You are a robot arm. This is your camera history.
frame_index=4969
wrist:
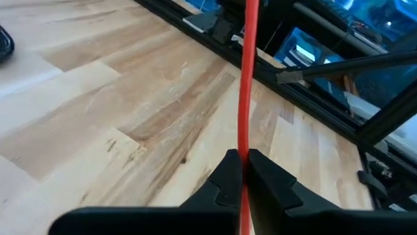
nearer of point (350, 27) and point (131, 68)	point (131, 68)
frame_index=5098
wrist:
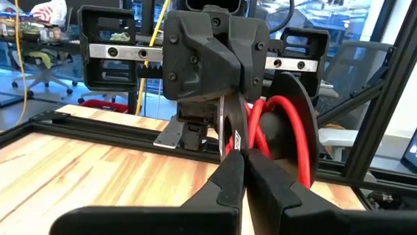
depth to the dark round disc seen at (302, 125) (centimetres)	11.3
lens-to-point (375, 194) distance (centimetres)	51.5
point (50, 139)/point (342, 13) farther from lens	point (342, 13)
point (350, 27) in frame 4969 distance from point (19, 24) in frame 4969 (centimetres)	82.5
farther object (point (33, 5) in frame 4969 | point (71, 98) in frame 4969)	point (33, 5) in frame 4969
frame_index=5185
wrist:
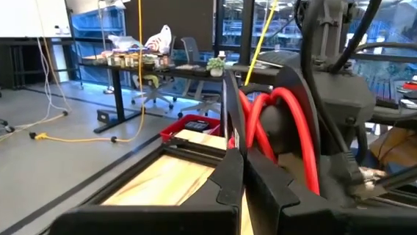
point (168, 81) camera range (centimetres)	356.7
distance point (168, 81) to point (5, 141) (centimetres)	201.2
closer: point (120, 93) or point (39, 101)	point (120, 93)
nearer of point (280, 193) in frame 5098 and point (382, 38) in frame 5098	point (280, 193) in frame 5098
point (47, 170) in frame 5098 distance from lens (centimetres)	43.3
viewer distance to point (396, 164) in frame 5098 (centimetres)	244.3
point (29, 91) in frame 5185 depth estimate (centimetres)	431.2
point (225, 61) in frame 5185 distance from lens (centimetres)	200.4
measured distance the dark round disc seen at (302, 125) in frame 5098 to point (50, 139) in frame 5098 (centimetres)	57.9
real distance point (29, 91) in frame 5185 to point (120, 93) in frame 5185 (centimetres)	246.2
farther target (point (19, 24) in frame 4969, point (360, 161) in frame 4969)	point (360, 161) in frame 4969
